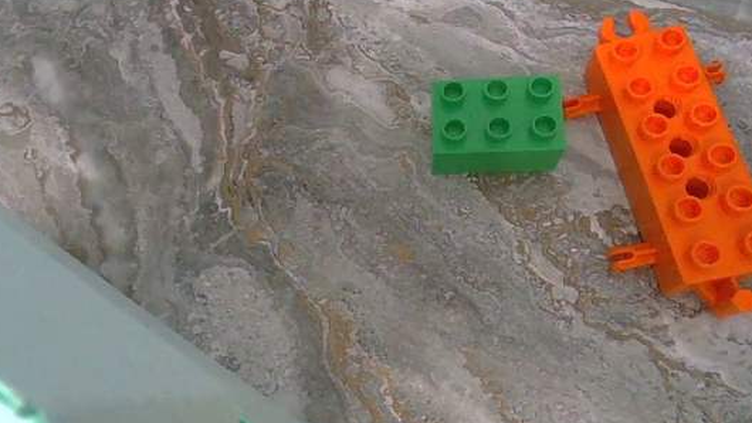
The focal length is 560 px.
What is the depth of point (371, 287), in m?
0.218
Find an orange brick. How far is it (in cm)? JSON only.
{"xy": [681, 165], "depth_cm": 18.7}
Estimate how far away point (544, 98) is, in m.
0.203
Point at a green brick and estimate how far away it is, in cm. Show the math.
Pixel: (493, 125)
Opposite edges: (433, 127), (563, 122)
Apparent span = sqrt((563 - 433)**2 + (127 - 122)**2) = 130 px
True span ~ 4.6 cm
Depth = focal length * true span / apparent span = 560 * 4.6 / 130 = 19.8 cm
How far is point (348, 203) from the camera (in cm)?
22.9
